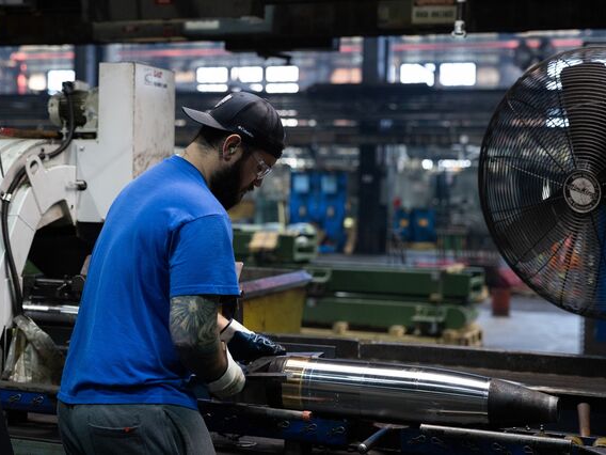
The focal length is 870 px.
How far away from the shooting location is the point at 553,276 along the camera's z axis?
107 inches

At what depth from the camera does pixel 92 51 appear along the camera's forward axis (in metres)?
14.4

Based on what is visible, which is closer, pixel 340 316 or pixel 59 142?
pixel 59 142

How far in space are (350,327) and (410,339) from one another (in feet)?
2.33

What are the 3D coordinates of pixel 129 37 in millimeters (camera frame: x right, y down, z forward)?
(-1011, -1104, 5067)

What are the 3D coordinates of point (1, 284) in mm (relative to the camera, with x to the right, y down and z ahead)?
(-1042, 197, 3004)

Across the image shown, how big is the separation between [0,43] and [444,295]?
4177 mm

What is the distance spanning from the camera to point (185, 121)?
13673 mm

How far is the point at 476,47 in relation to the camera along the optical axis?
1770cm

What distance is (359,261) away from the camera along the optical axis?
564 inches

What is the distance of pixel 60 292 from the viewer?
10.6ft

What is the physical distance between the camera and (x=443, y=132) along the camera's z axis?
522 inches

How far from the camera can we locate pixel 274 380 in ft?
7.87

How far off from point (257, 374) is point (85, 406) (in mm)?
726

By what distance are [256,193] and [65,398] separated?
15737 mm

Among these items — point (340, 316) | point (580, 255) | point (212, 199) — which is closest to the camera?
point (212, 199)

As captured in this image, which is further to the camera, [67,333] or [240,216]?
[240,216]

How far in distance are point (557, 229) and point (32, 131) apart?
201 cm

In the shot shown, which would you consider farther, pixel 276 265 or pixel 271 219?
pixel 271 219

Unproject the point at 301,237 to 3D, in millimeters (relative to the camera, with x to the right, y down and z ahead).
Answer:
(-16, 100, 8602)

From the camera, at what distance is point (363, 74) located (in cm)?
1464

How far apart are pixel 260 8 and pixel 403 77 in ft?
46.1

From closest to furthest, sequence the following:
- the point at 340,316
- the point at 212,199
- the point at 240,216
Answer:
the point at 212,199 → the point at 340,316 → the point at 240,216
